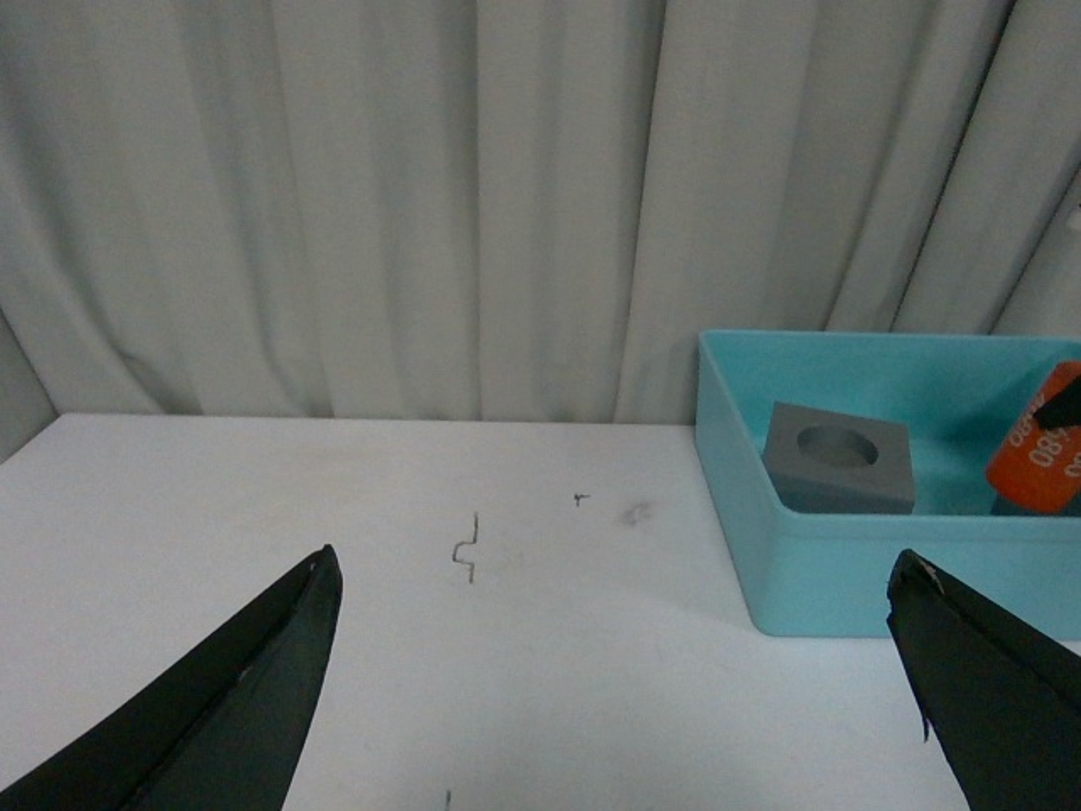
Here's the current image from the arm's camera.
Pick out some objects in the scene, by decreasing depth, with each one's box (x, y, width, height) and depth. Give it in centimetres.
- gray curtain: [0, 0, 1081, 422]; 48.8 cm
- gray block with hole: [763, 402, 152, 112]; 41.7 cm

